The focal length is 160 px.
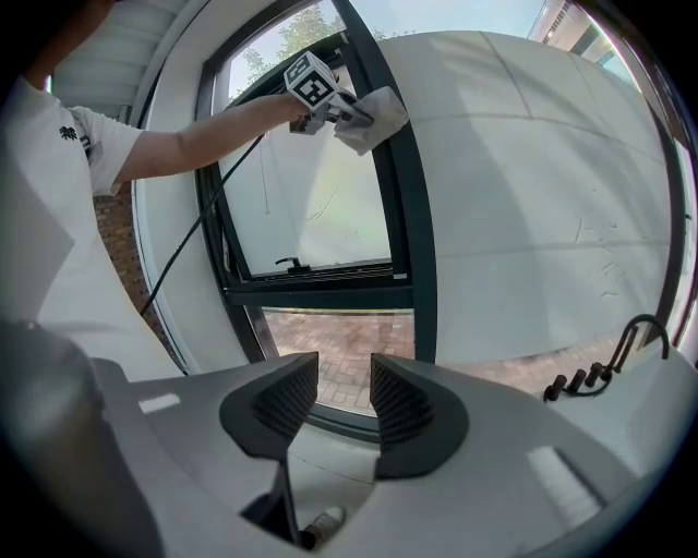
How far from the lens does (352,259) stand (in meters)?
0.564

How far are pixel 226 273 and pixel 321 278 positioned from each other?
53.5 cm

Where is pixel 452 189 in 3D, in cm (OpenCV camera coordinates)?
(27.3, -22.1, 35.6)

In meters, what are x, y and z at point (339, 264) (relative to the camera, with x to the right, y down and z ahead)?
(-0.024, -0.036, 0.584)

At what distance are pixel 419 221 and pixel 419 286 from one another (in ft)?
0.464

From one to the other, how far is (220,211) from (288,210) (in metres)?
0.387

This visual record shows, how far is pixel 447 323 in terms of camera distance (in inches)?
18.75

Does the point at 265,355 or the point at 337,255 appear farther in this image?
the point at 265,355

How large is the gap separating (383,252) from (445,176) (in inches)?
11.13

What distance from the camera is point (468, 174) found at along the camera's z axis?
330 mm

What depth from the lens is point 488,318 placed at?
1.395ft

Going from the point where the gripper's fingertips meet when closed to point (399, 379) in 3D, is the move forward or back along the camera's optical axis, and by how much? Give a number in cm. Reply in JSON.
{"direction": "back", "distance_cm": 3.0}

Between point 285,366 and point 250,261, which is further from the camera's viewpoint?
point 250,261

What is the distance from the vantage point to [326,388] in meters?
1.135

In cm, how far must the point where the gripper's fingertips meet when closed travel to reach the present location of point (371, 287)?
32.6

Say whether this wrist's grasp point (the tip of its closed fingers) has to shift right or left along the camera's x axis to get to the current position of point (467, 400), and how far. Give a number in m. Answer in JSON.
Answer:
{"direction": "right", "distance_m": 0.056}

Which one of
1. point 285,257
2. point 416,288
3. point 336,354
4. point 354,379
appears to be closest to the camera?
point 416,288

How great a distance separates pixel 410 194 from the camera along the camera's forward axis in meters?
0.306

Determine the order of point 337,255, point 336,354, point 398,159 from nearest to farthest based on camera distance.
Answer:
point 398,159 → point 337,255 → point 336,354

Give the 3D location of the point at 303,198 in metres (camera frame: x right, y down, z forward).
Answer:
(-0.151, -0.268, 0.545)

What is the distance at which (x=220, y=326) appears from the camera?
0.681 meters

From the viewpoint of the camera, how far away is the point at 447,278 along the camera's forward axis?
17.08 inches

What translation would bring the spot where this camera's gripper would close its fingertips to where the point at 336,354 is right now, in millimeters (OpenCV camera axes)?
(-86, 701, 1343)

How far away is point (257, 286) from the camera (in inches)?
23.33

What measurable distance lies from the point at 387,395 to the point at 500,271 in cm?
52.2

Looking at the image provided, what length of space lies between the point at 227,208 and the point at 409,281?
85.9 centimetres
